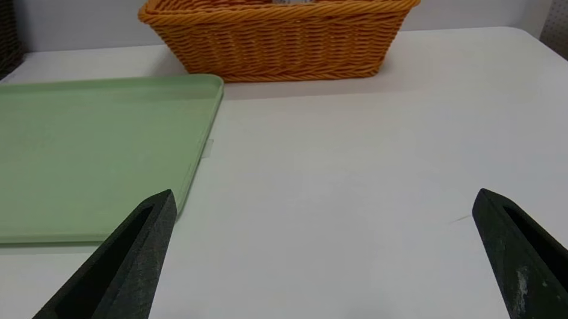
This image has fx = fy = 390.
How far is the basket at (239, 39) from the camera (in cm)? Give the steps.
True size ≈ 24.4 cm
Opposite edges: (164, 40), (392, 40)
Apparent size = 392 − 164 = 228 px
Depth = focal length × true size / apparent size = 390 × 24.4 / 228 = 41.7 cm
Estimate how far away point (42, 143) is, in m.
0.378
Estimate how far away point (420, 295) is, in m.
0.224
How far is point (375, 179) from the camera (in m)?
0.308
